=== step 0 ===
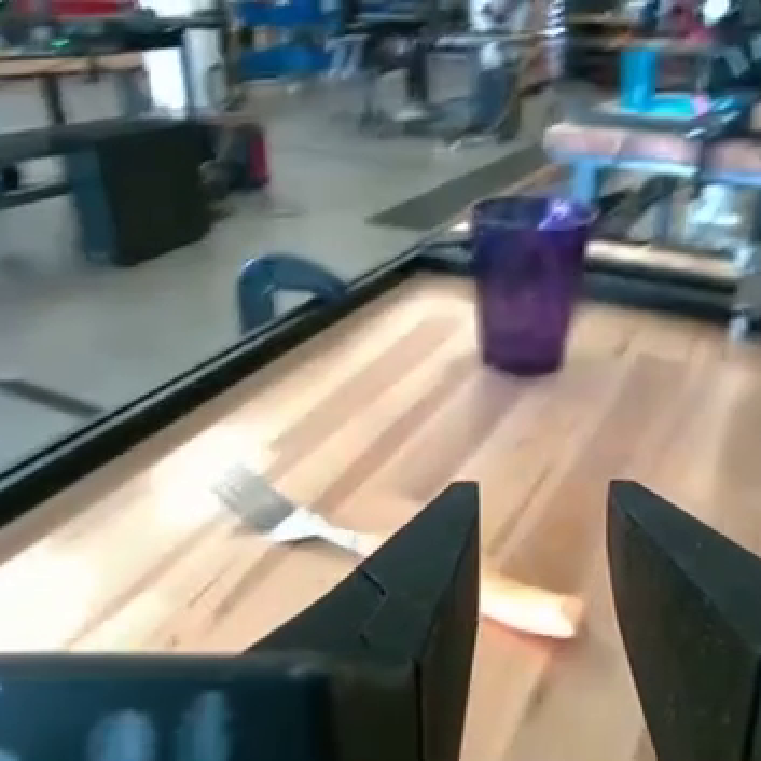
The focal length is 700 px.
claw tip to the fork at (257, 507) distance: 29.5 cm
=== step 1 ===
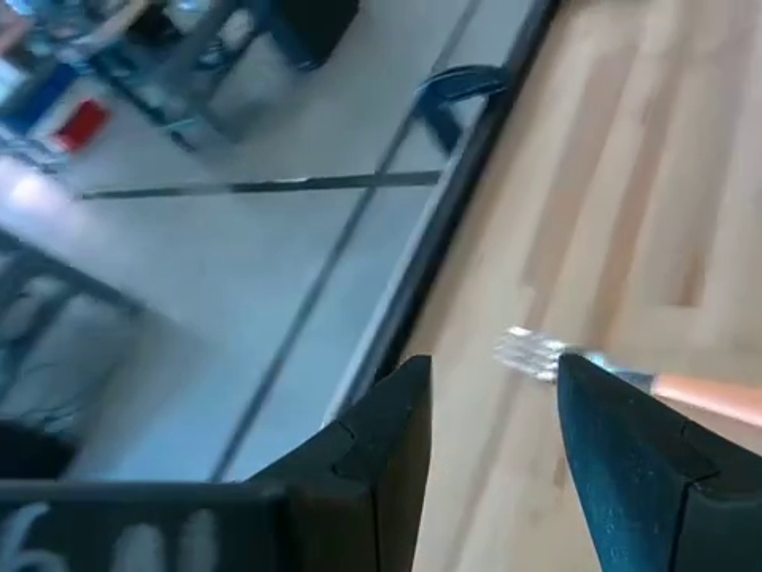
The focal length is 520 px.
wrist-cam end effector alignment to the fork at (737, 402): 12.2 cm to the right; 7.5 cm down
